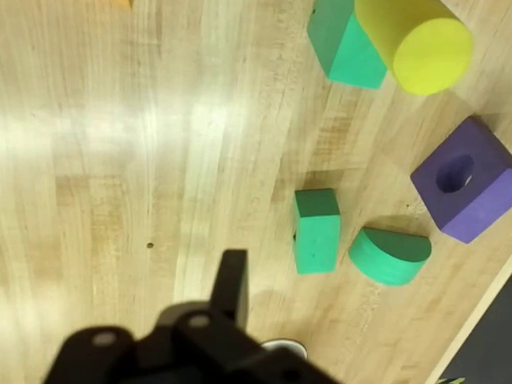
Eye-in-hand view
**In which direction, right or left, would the purple block at (473, 181) travel across the frame if it were taken away from the middle?
a) left
b) right**
b

**If a gradient fades the image to black at its bottom edge, which of the purple block at (473, 181) or the small green block at (315, 239) would be dimmed more?
a) the purple block
b) the small green block**
b

**Suppose the photo fades out column by column, beginning on the right. Is the purple block at (473, 181) gone before the middle of the picture?
a) no
b) yes**
b

